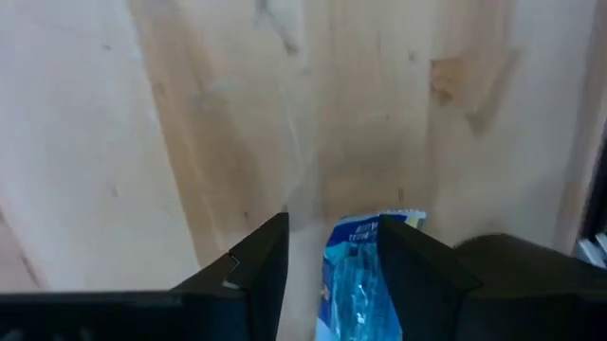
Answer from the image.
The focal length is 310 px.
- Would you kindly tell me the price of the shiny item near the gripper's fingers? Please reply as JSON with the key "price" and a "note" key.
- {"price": null, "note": "I can't tell the price from the photo."}
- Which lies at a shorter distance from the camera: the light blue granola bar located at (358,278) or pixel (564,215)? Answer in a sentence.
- Checking the light blue granola bar located at (358,278) against pixel (564,215), the one with less depth is the light blue granola bar located at (358,278).
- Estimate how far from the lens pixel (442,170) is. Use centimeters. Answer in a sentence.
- The distance from the camera to pixel (442,170) is 12.4 centimetres.
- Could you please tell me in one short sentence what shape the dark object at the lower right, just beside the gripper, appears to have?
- Its visible edge looks rounded.
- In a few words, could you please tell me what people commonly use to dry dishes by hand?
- A clean tea towel.
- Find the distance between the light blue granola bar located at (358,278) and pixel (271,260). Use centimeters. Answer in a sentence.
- The actual distance between the light blue granola bar located at (358,278) and pixel (271,260) is close to 4.2 centimetres.
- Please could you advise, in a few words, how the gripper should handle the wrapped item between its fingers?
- Grip it gently across its sides.
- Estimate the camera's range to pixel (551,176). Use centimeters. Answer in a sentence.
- Pixel (551,176) is at a depth of 14.5 centimetres.
